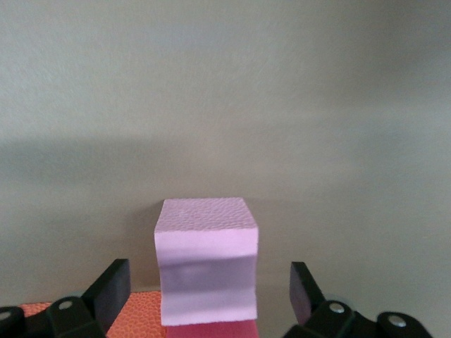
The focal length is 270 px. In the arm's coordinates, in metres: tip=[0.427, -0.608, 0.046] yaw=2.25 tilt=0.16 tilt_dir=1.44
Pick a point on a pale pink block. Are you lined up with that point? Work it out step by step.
Pale pink block: at (206, 257)
Going straight down, the gripper lands at: (210, 275)
Error right in the picture ≈ -0.002 m
Error up in the picture ≈ 0.015 m
Picture right, in the arm's axes = (cos(yaw), sin(yaw)) = (cos(2.25), sin(2.25)) = (-0.628, 0.778)
Picture up, in the arm's axes = (-sin(yaw), cos(yaw)) = (-0.778, -0.628)
Move = error right × picture right + error up × picture up = -0.002 × (-0.628, 0.778) + 0.015 × (-0.778, -0.628) = (-0.010, -0.011) m
Goal = tip + move = (0.427, -0.608) + (-0.010, -0.011) = (0.417, -0.619) m
Length of the move = √((-0.010)² + (-0.011)²) = 0.015 m
Lined up (within 0.02 m)? 0.015 < 0.02, so yes
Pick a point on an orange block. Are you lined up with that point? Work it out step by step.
Orange block: at (134, 320)
Going straight down, the gripper lands at: (210, 275)
Error right in the picture ≈ -0.053 m
Error up in the picture ≈ -0.047 m
Picture right, in the arm's axes = (cos(yaw), sin(yaw)) = (cos(2.25), sin(2.25)) = (-0.628, 0.778)
Picture up, in the arm's axes = (-sin(yaw), cos(yaw)) = (-0.778, -0.628)
Move = error right × picture right + error up × picture up = -0.053 × (-0.628, 0.778) + (-0.047) × (-0.778, -0.628) = (0.070, -0.012) m
Goal = tip + move = (0.427, -0.608) + (0.070, -0.012) = (0.497, -0.620) m
Length of the move = √(0.070² + (-0.012)²) = 0.071 m
Lined up (within 0.02 m)? 0.071 ≥ 0.02, so no
